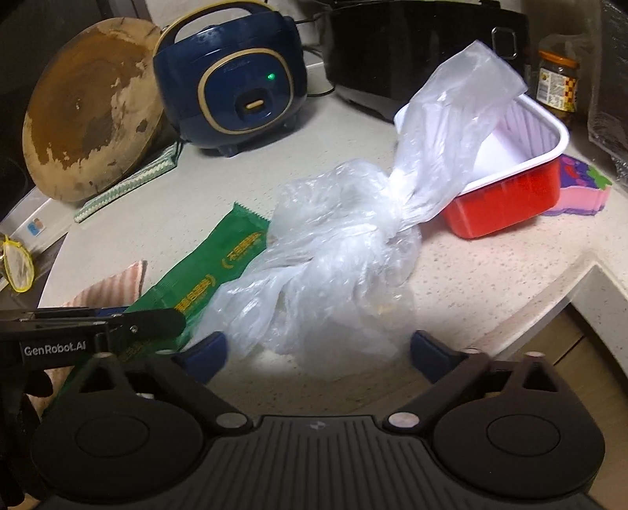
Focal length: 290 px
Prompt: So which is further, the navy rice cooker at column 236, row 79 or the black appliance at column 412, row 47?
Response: Looks like the navy rice cooker.

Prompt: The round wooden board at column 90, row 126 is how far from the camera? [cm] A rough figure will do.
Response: It's about 37 cm away.

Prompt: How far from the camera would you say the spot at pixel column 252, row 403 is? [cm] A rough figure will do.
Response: The spot at pixel column 252, row 403 sits about 15 cm away.

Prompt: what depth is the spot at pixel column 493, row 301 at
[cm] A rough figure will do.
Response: It's about 16 cm away.

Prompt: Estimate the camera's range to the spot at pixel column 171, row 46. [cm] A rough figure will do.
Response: Maybe 25 cm.

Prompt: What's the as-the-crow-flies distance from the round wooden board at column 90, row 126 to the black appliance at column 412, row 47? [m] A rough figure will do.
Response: Roughly 0.54 m.

